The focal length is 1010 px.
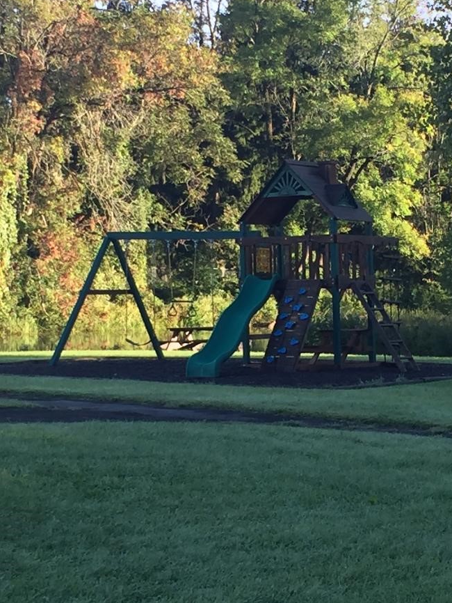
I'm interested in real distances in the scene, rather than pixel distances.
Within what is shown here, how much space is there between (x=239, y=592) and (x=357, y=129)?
36715 mm

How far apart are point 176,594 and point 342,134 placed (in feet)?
121

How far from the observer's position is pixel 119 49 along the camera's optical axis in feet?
120

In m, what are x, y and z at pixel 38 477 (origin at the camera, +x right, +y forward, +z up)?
(-1.26, 6.79, -1.18)

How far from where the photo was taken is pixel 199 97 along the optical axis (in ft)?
128

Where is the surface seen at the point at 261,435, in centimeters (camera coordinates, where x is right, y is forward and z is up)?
(32, 917, -121)

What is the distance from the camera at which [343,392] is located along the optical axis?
14393 millimetres

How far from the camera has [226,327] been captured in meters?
19.4

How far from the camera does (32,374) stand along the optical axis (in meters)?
18.4

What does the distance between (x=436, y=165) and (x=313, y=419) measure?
33149mm

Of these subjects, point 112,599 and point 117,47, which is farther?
point 117,47

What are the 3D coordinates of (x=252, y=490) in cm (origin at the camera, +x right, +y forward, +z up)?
(17, 670, -125)

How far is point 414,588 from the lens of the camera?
185 inches

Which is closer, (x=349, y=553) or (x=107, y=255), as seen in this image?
(x=349, y=553)

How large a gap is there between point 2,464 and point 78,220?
3231 cm

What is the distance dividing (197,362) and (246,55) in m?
26.1

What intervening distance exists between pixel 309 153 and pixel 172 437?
110ft

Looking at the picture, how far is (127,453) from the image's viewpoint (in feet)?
25.6

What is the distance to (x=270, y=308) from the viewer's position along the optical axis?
36.3 metres

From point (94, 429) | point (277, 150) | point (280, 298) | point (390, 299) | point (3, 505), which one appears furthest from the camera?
point (277, 150)

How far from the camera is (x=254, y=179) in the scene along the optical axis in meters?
43.3

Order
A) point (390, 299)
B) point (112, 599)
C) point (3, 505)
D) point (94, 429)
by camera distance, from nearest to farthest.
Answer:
point (112, 599) < point (3, 505) < point (94, 429) < point (390, 299)
